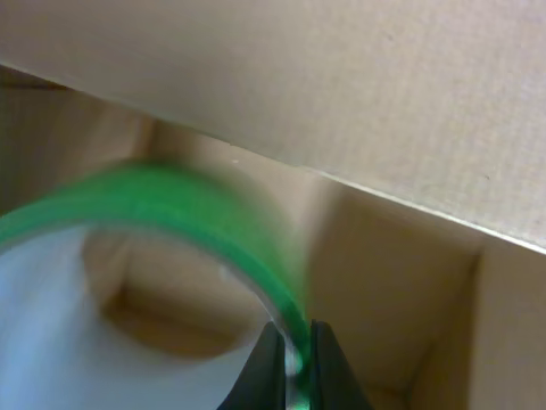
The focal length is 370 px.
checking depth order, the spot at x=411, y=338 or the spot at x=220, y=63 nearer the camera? The spot at x=220, y=63.
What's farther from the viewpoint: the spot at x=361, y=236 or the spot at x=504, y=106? The spot at x=361, y=236.
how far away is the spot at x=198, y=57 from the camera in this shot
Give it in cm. 8.8 cm.
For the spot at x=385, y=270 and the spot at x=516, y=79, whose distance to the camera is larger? The spot at x=385, y=270.
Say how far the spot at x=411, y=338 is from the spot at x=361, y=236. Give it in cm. 7.0 cm.
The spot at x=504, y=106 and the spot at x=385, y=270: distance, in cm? 12.8 cm.
